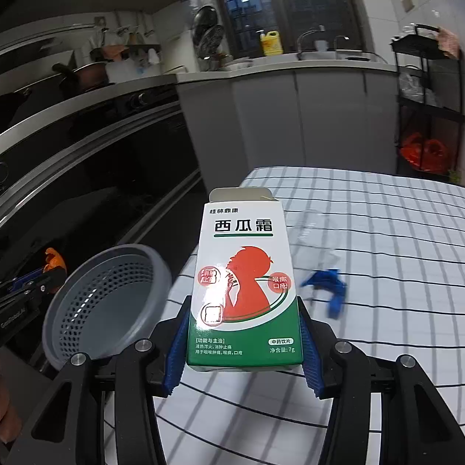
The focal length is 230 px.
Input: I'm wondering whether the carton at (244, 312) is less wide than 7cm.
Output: Yes.
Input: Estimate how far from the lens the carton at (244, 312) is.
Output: I'd say 3.9in.
